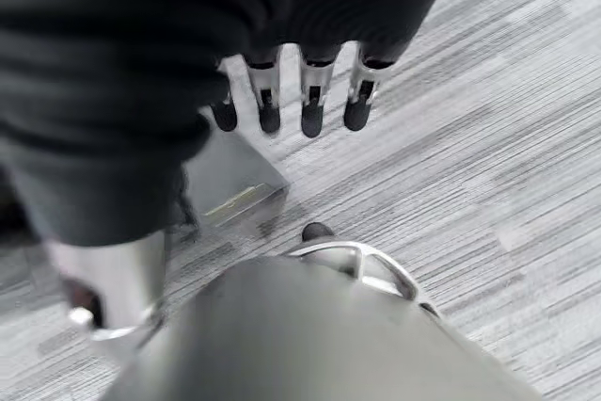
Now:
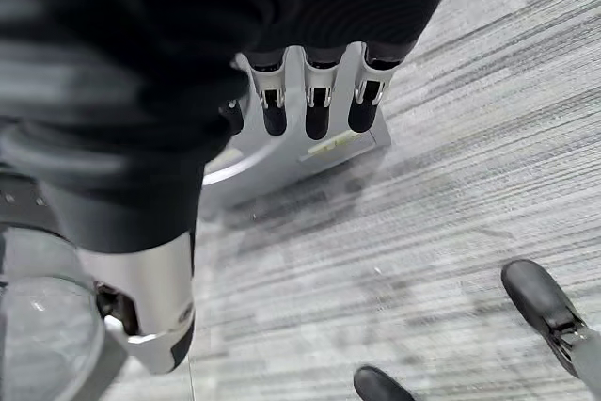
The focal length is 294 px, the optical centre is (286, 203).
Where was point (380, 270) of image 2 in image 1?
hidden
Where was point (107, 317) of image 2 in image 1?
on the gripper
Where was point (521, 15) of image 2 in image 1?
hidden
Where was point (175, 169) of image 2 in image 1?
on the gripper
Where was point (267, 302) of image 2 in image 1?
hidden
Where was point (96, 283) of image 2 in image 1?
on the gripper
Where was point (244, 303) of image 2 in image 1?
hidden
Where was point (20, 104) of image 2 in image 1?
on the gripper
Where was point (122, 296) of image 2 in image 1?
on the gripper
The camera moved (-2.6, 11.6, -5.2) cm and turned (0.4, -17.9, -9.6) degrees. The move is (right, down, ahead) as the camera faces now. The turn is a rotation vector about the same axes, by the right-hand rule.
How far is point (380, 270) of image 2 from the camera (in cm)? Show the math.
In image 1: hidden, so can't triangulate
Depth by eye: about 64.4 cm
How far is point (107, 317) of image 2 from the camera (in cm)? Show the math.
In image 1: it moves with the camera, so can't triangulate
Depth by eye: about 7.9 cm
